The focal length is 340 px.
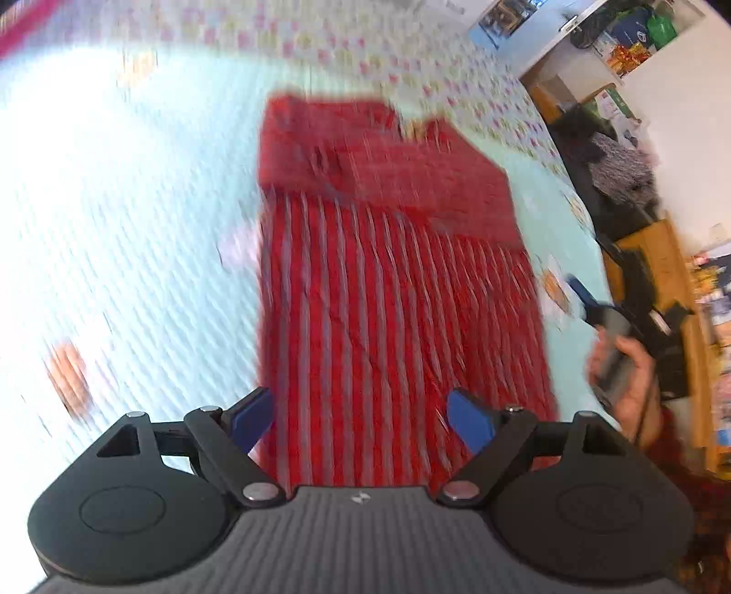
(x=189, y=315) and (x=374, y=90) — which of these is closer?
(x=189, y=315)

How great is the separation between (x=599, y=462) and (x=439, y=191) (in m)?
0.561

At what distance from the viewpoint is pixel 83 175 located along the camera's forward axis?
0.993ft

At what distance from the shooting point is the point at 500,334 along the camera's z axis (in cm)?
52.3

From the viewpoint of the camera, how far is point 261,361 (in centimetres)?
34.9

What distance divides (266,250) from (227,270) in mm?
53

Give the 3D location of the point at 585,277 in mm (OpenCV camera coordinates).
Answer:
(588, -84, 750)

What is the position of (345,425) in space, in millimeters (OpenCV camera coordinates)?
(-18, 128, 361)

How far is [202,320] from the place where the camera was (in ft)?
1.108

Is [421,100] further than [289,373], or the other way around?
[421,100]

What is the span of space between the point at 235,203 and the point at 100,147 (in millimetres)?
229

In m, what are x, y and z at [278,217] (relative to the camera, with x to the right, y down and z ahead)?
(-0.104, -0.115, 0.409)

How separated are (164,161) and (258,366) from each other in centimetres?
29.7

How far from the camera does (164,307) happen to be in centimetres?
32.3

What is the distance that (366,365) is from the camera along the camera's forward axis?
0.395 meters

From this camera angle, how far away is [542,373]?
0.554 meters

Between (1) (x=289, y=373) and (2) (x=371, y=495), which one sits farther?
(1) (x=289, y=373)

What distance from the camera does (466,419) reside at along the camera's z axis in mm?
116

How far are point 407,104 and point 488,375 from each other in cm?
57.7

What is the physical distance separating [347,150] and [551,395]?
0.562 m

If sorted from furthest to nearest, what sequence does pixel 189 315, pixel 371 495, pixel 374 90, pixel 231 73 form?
pixel 374 90, pixel 231 73, pixel 189 315, pixel 371 495

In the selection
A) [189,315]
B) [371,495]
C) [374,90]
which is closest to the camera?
[371,495]

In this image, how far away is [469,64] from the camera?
899mm
